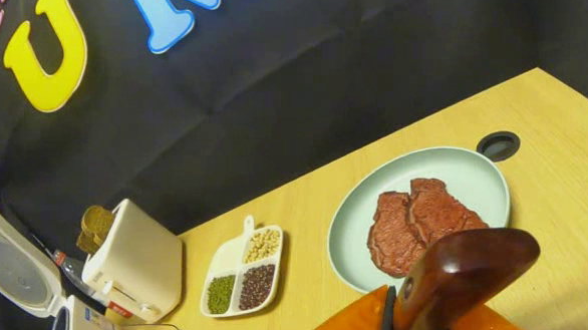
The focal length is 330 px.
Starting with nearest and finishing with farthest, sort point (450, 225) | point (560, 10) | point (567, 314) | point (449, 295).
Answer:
point (449, 295)
point (567, 314)
point (450, 225)
point (560, 10)

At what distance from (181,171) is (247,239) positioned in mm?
291

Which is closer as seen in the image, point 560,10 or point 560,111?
point 560,111

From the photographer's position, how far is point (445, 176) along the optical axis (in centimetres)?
31.5

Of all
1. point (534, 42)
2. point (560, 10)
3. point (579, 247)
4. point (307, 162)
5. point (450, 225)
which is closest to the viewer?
point (579, 247)

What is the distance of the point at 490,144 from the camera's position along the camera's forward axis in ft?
1.050

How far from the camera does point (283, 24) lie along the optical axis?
502 mm

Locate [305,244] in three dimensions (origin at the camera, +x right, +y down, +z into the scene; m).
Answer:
(0.010, 0.113, 0.403)

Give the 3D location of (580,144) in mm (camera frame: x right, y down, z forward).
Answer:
(283, -22, 230)

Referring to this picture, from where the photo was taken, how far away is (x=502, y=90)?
1.251 ft

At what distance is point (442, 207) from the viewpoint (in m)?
0.277

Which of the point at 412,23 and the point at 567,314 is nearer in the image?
the point at 567,314

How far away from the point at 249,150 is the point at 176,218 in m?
0.292

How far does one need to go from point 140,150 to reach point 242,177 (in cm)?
25.0

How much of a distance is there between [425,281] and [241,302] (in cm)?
36.2

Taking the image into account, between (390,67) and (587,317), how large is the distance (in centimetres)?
49.1

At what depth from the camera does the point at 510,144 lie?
0.979 feet

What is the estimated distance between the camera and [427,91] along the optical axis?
509mm

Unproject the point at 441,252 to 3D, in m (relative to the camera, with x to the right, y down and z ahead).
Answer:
(0.035, 0.025, 0.071)

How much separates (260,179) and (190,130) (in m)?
0.183

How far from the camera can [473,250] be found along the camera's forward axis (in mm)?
66

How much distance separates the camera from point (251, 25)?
51.2 centimetres

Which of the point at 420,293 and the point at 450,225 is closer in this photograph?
the point at 420,293
